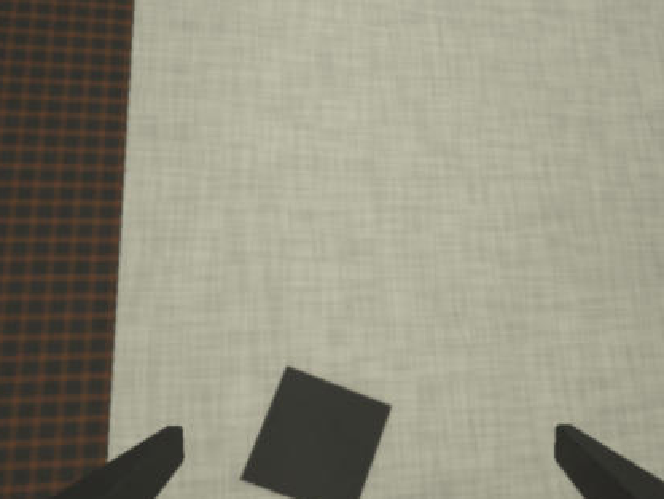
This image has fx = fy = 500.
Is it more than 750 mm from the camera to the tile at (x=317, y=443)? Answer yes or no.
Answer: no
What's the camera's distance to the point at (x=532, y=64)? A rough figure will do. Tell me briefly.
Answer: Depth: 488 mm.
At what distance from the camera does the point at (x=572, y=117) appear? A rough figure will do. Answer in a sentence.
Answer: That's 475 mm.
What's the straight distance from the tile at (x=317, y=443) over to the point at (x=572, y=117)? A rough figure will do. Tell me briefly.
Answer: Somewhere around 381 mm.
